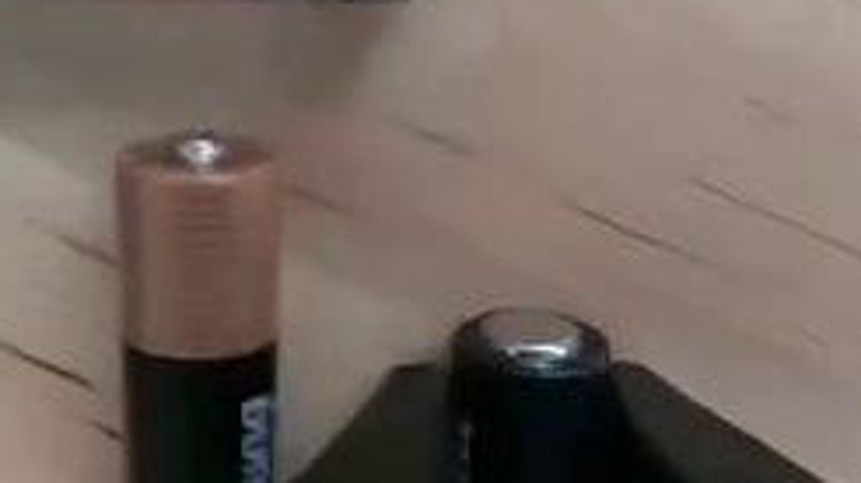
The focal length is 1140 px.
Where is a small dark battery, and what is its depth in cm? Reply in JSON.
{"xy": [530, 358], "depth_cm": 8.9}
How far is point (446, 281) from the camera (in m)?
0.092
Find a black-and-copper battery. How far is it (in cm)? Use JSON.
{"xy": [194, 180], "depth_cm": 8.1}
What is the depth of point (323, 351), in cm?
9.5
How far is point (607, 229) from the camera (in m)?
0.090
